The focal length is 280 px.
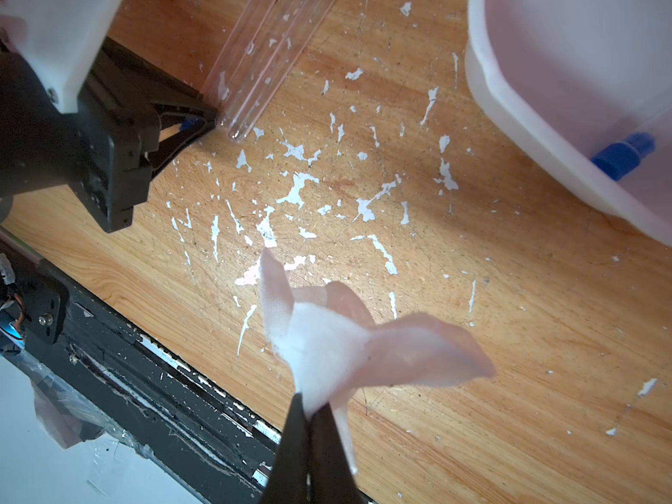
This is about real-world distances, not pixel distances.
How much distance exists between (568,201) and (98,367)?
0.442 metres

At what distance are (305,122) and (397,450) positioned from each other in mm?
244

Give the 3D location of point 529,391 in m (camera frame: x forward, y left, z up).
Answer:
(0.203, -0.126, -0.086)

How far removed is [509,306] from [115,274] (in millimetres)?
342

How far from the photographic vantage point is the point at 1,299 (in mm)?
289

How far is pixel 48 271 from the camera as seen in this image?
0.953 ft

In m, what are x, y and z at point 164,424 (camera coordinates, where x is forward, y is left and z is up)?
(0.284, 0.180, -0.167)

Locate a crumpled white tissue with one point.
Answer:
[335, 336]

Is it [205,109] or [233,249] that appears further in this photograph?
[233,249]

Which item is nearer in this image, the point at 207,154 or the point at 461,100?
the point at 461,100

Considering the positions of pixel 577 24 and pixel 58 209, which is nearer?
pixel 577 24

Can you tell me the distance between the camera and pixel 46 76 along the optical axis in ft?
0.371

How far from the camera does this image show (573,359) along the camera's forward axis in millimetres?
194

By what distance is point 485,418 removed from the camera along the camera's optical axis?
21.2 centimetres

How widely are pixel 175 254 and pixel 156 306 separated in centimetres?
5.7

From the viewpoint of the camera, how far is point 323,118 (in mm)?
200

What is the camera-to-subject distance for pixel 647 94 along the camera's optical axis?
162mm

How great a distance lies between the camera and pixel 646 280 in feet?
0.587
